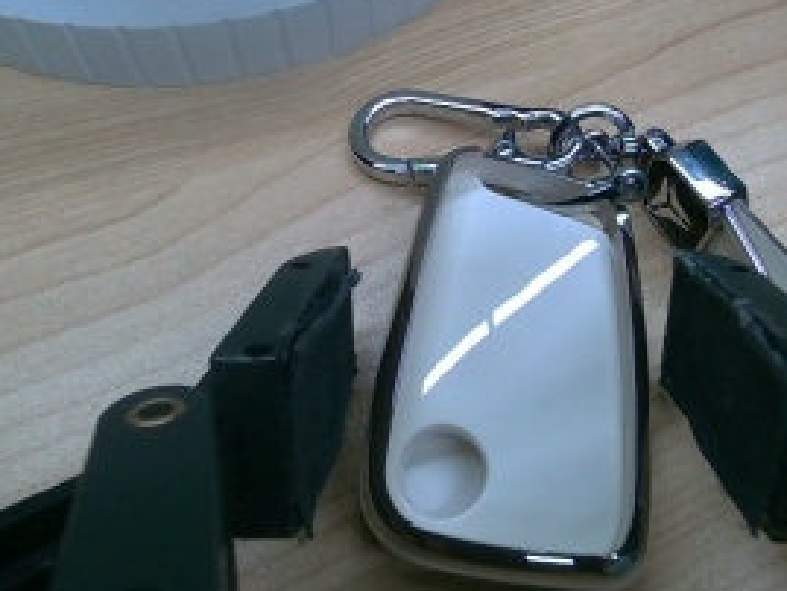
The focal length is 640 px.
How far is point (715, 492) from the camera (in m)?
0.100
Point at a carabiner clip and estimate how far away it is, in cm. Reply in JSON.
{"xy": [504, 121], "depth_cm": 12.8}
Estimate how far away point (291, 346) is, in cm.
6.9
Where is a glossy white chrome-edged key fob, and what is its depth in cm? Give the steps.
Location: (504, 492)
Opposite edges: (384, 354), (646, 387)
Apparent size = √((646 − 384)² + (387 − 354)²) = 264 px
Real size ≈ 3.9 cm
Distance = focal length × real size ÷ apparent size = 640 × 3.9 ÷ 264 = 9.5 cm
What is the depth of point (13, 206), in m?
0.119
